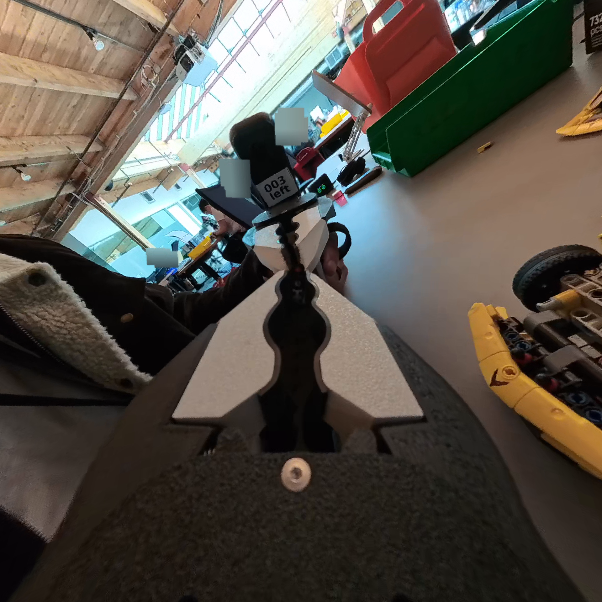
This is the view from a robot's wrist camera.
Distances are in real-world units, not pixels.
Question: Compute the norm of the vector from the spot at (x=357, y=263) to the spot at (x=14, y=70).
Answer: 15.1 ft

Question: What's the distance to the spot at (x=357, y=263) from the camera position?
Answer: 1.3 ft

Question: Give the depth of the spot at (x=14, y=70) relative to the camera.
Answer: 8.9 ft

Question: Checking: how far is the spot at (x=13, y=69) from my camera right now?
Answer: 8.8 ft

Question: From this vantage point, how far off is the spot at (x=54, y=96)?
Answer: 11.4 ft

Question: What distance is there between the spot at (x=440, y=600) and the spot at (x=13, y=69)?
Answer: 15.7 ft

